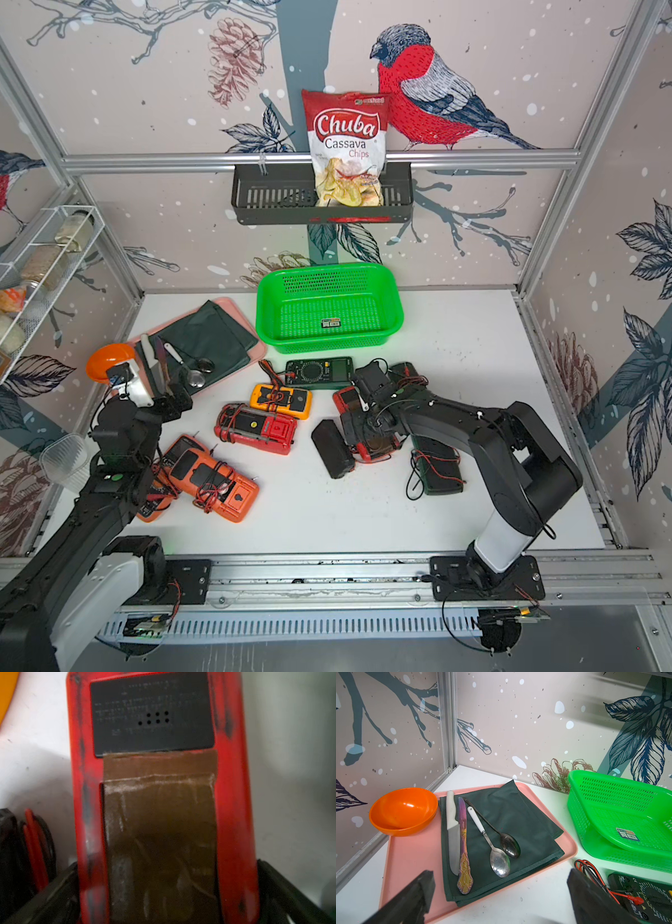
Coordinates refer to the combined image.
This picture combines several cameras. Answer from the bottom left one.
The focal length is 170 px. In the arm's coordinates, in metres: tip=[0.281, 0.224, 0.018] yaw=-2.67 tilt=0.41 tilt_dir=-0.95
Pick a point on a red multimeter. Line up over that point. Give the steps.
Red multimeter: at (153, 709)
Where the gripper would land: (169, 861)
Offset right in the image ≈ -0.007 m
Offset up in the image ≈ 0.077 m
Image right, in the arm's axes = (cos(yaw), sin(yaw)) = (cos(-2.67), sin(-2.67)) = (-0.891, -0.454)
Image up, in the arm's axes = (-sin(yaw), cos(yaw)) = (0.454, -0.891)
Move = offset right × image right + offset up × image up = -0.007 × (-0.891, -0.454) + 0.077 × (0.454, -0.891) = (0.041, -0.065) m
Target = tip + move = (0.281, 0.224) + (0.041, -0.065) = (0.322, 0.159) m
Length of the move = √(0.041² + (-0.065)²) = 0.077 m
Lined up already (within 0.02 m)? 0.077 ≥ 0.02, so no
